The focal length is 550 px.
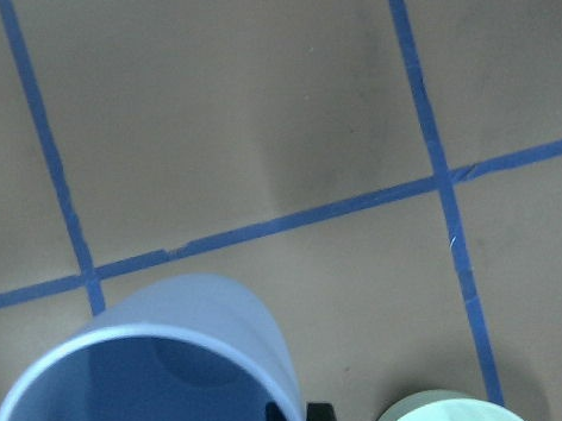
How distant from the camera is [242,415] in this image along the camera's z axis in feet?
0.700

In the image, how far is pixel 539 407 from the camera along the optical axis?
14.95 inches

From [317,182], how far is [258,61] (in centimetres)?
8.6

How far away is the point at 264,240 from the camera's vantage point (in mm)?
367

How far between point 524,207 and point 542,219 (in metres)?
0.014

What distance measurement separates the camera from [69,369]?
0.174 m

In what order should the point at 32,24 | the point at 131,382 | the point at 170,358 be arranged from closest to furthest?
the point at 131,382
the point at 170,358
the point at 32,24

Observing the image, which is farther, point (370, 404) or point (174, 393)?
point (370, 404)

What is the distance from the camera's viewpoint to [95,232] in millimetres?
364

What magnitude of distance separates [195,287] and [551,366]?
26.3cm

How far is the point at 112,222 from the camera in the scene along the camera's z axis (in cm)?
36.4

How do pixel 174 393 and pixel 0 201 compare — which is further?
pixel 0 201

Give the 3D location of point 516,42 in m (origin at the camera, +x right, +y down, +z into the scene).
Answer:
(0.149, -0.107, 0.362)

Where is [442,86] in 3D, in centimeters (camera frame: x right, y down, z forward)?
(10.3, -7.9, 36.3)

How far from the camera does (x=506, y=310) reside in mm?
374

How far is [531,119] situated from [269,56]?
6.82 inches

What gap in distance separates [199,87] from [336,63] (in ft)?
0.292

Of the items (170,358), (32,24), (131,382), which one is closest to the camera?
(131,382)

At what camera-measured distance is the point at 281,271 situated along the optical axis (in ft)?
1.209

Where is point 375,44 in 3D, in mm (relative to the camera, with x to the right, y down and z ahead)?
(60, -105, 360)

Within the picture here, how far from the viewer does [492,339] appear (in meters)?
0.376

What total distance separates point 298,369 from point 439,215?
14.0cm

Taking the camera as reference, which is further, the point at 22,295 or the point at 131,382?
the point at 22,295
